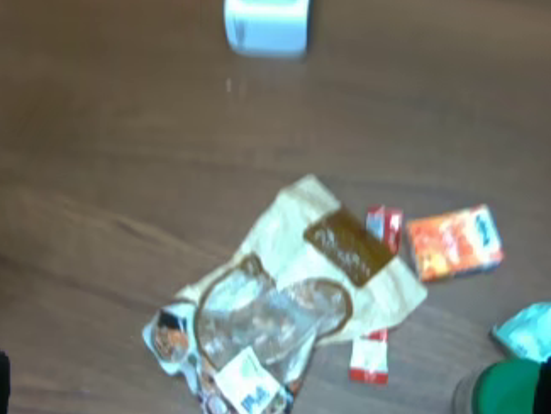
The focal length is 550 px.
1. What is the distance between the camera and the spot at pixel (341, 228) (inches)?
19.9
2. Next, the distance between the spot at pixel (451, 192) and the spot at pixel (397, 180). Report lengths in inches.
2.1
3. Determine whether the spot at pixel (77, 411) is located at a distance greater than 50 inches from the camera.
no
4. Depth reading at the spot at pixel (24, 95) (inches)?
24.7
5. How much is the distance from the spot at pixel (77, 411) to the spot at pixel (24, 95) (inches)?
14.0
